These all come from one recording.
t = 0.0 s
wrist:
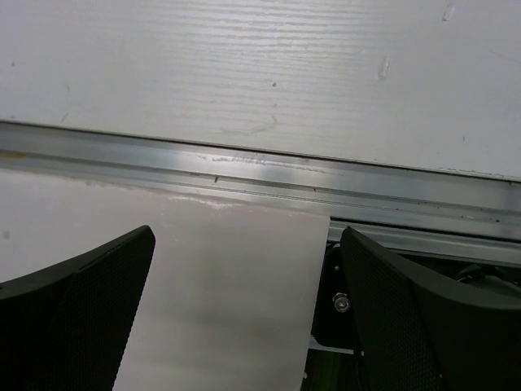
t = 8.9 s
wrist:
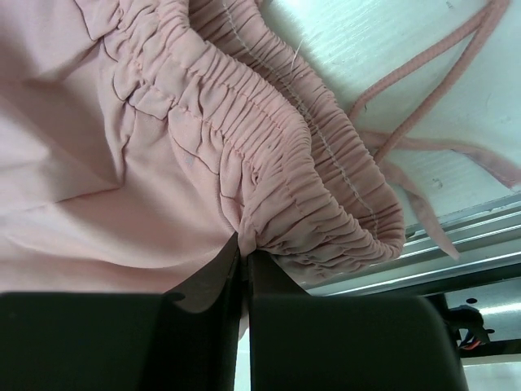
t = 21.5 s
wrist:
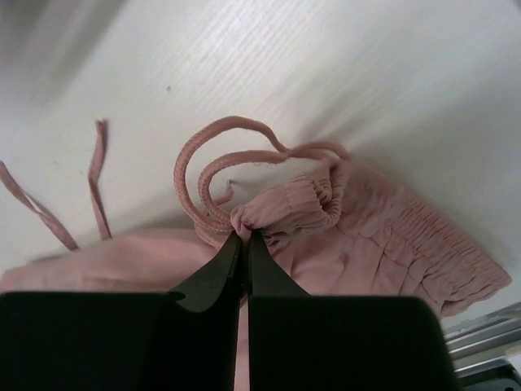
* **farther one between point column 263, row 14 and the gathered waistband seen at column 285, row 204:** Point column 263, row 14
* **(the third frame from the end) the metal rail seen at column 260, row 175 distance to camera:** 20.4 cm
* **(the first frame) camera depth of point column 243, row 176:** 20.5 cm
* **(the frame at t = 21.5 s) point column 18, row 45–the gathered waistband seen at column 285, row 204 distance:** 27.0 cm
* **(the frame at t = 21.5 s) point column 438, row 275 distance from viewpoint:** 22.4 cm
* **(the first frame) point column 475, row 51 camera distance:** 18.8 cm
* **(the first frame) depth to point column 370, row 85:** 19.4 cm
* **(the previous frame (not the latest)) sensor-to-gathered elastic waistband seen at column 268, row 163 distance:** 12.9 cm
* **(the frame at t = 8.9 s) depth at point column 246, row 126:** 13.6 cm
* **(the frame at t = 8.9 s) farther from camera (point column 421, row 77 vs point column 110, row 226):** Point column 110, row 226
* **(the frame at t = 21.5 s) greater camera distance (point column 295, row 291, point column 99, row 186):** Point column 99, row 186
